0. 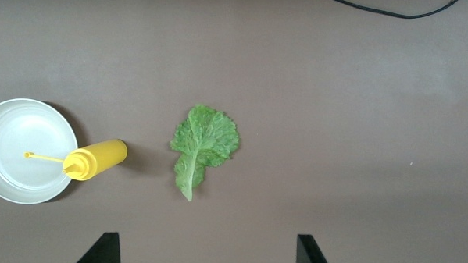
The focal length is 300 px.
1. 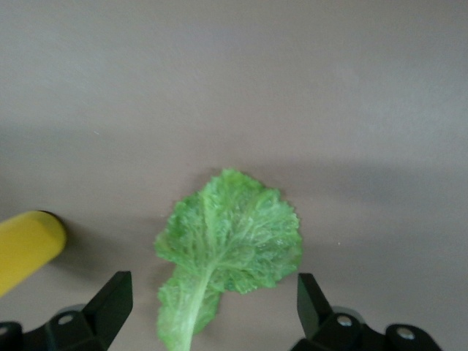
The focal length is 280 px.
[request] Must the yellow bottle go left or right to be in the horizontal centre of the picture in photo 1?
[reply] right
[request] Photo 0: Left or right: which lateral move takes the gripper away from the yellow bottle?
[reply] right
